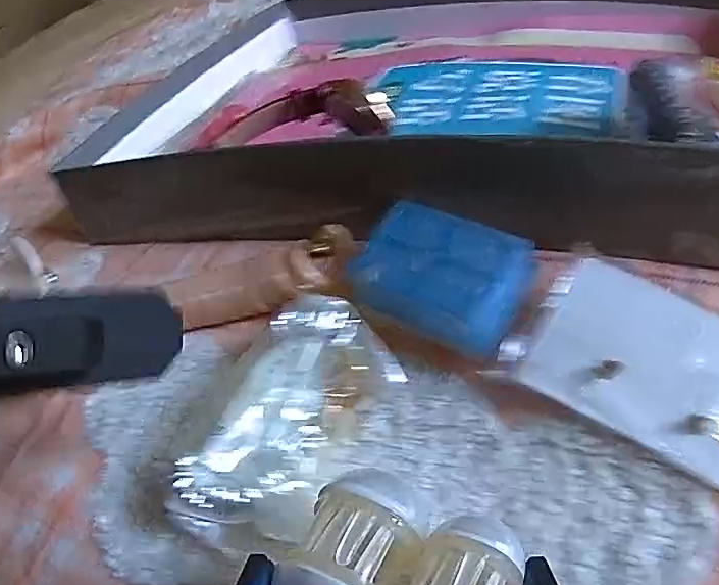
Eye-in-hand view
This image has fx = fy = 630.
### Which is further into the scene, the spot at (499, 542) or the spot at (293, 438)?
spot at (293, 438)

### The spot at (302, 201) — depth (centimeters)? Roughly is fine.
21

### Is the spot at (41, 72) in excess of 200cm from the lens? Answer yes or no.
no

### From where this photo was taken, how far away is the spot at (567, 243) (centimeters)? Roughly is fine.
18

